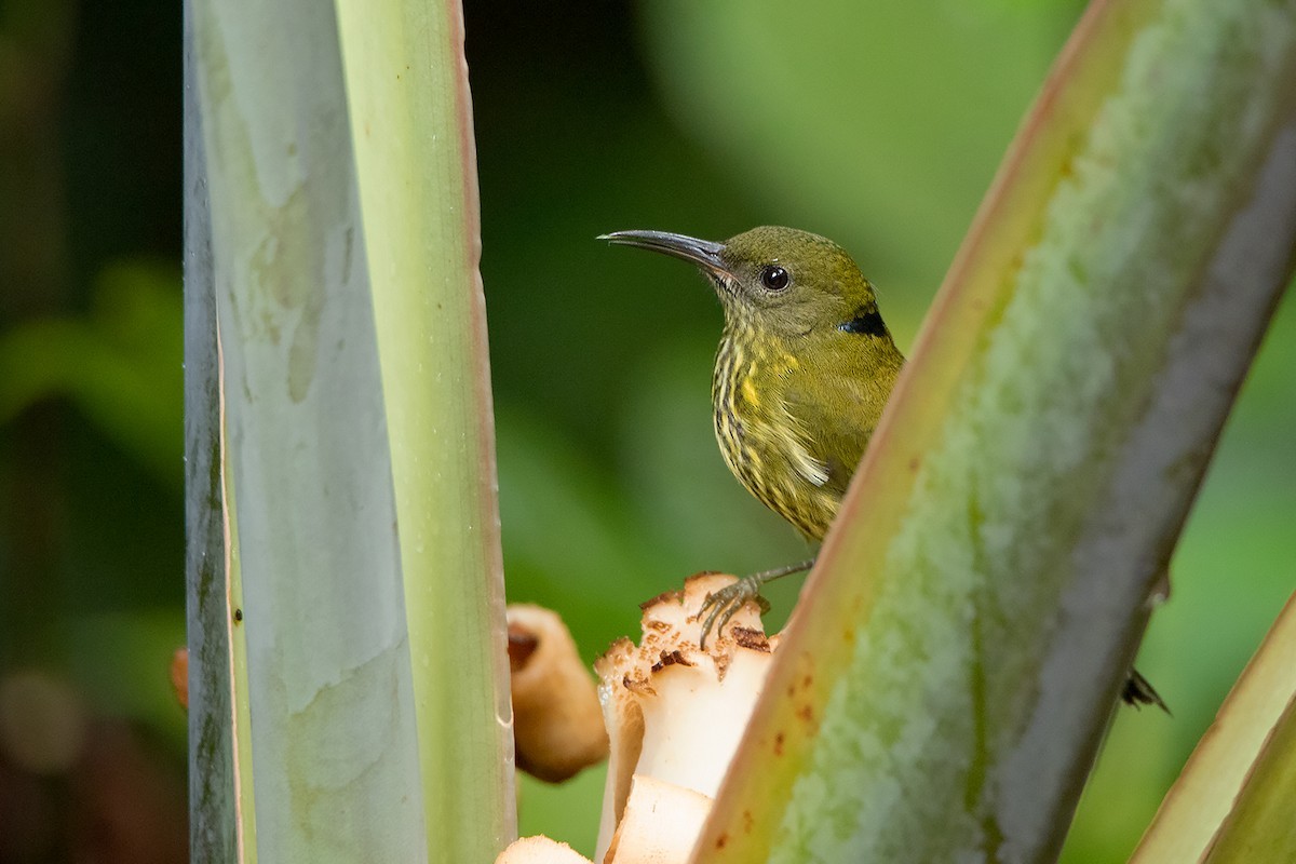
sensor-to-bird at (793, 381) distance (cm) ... 34.5
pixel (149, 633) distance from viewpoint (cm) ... 33.3
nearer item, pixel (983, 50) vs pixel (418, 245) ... pixel (418, 245)
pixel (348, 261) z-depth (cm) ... 17.5
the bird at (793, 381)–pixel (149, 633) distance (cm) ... 10.8
